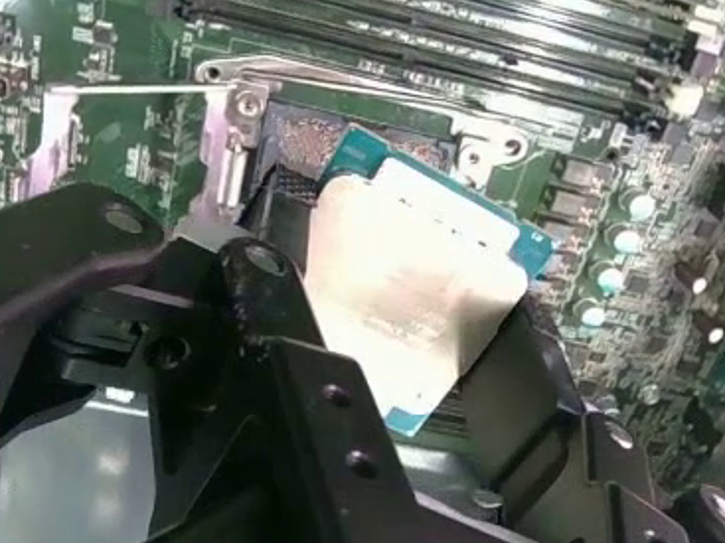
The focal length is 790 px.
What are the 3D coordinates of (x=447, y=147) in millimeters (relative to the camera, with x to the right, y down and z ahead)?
(26, -38, 245)

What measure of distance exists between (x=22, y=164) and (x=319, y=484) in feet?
0.672

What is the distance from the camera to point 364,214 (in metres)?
0.141

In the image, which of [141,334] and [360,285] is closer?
[141,334]

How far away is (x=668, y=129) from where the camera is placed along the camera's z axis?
229 millimetres

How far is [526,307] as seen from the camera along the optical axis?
151mm

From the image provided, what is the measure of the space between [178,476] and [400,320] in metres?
0.060

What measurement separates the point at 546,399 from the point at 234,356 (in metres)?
0.058

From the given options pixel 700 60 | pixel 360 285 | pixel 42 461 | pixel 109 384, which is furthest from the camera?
pixel 42 461

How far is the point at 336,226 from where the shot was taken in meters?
0.142

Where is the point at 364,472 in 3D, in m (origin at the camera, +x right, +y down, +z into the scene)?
(0.000, 0.021, 0.082)

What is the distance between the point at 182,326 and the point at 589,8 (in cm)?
17.4

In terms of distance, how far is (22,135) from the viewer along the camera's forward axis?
0.240 m

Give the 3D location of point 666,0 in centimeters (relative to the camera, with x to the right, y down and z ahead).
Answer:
(8.7, -7.8, 22.9)

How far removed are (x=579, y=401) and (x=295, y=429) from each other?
0.066 m

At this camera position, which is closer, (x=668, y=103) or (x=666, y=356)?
(x=668, y=103)

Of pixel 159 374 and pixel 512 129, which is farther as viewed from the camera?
pixel 512 129

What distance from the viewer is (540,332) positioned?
0.145m

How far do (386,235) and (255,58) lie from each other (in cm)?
11.1

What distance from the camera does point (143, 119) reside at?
240 millimetres

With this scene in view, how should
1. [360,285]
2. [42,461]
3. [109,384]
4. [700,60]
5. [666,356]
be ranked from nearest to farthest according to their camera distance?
[109,384], [360,285], [700,60], [42,461], [666,356]

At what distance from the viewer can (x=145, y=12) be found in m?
0.227

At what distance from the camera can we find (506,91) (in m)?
0.240
